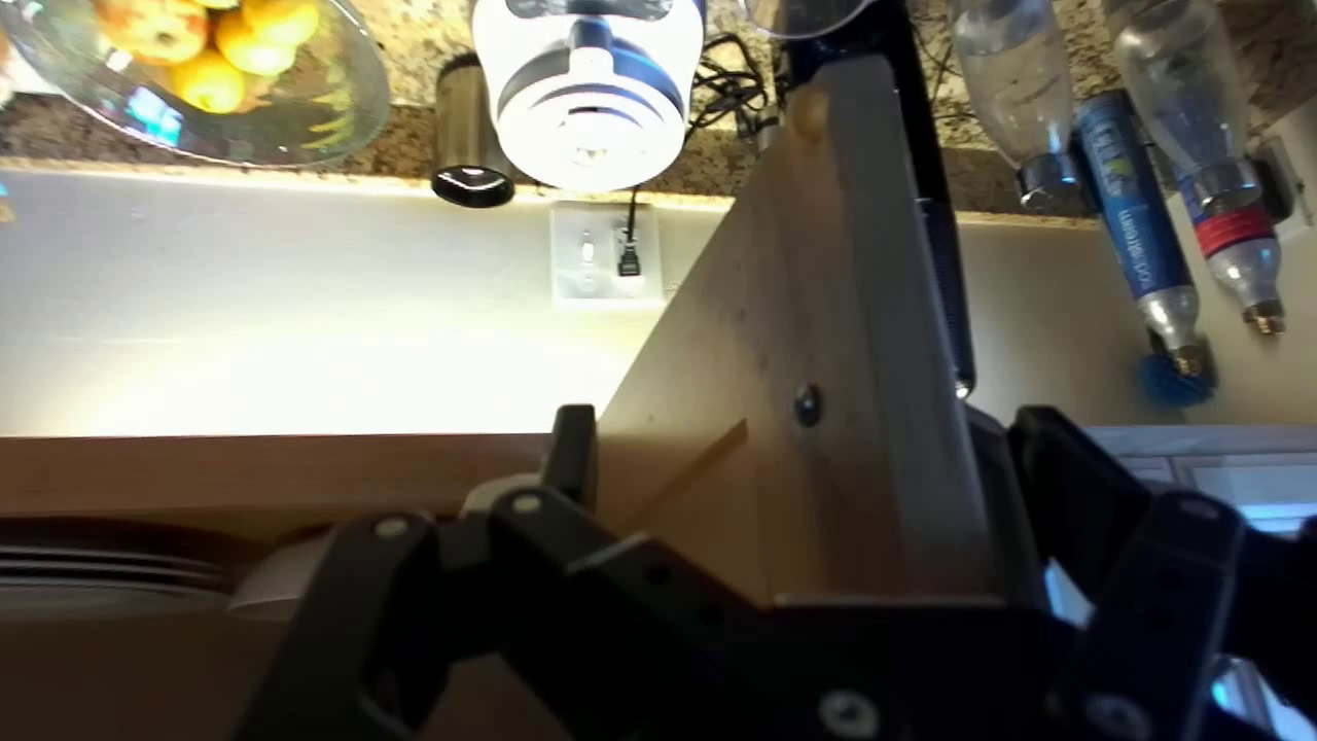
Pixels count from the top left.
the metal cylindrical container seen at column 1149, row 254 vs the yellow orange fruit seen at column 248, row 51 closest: yellow orange fruit
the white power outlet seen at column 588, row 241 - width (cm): 12.8
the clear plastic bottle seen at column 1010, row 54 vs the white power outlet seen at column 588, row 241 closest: clear plastic bottle
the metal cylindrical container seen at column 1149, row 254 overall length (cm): 36.6
